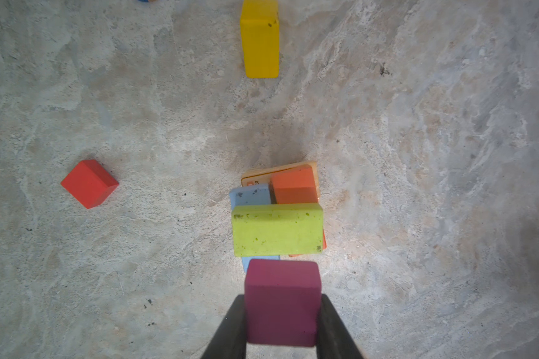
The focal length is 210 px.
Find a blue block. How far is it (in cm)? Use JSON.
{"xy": [247, 195], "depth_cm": 15.0}
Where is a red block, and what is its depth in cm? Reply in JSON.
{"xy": [90, 184], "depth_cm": 18.6}
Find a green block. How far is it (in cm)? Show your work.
Position in the image: (272, 229)
Edge pixels: (232, 231), (322, 228)
Size in the image = sqrt((322 - 232)**2 + (231 - 228)**2) = 90 px
Physical size ~ 6.0 cm
Depth = focal length * physical size / size in the image = 210 * 6.0 / 90 = 14.0 cm
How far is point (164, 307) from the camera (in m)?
0.228
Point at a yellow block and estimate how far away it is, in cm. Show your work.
Position in the image: (260, 23)
Edge pixels: (241, 38), (279, 38)
Size in the image = 279 - 241 = 38 px
Physical size ~ 2.9 cm
Depth = focal length * physical size / size in the image = 210 * 2.9 / 38 = 16.0 cm
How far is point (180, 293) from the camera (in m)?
0.226
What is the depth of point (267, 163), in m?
0.203
